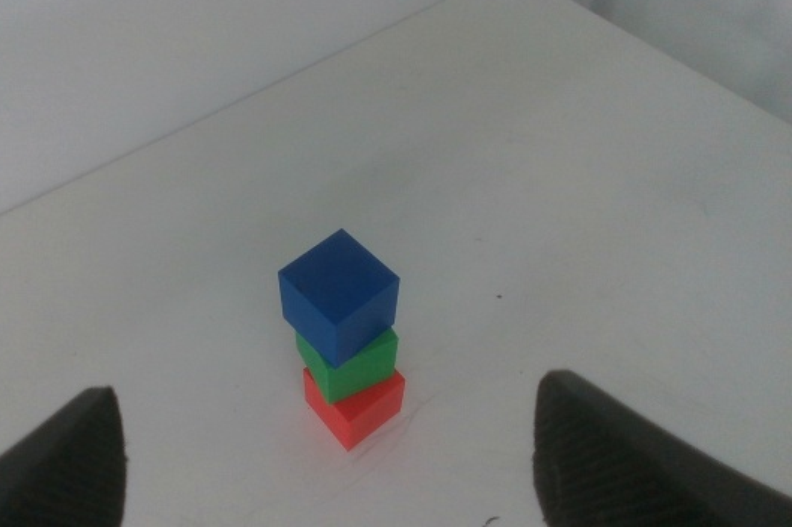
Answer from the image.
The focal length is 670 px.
The green cube at (365,370) appears at a camera distance of 42 centimetres.
Measured sideways from the fingers, the position of the green cube at (365,370) is 3 centimetres to the right.
The separation between the fingertips and the blue cube at (338,282) measures 26 centimetres.
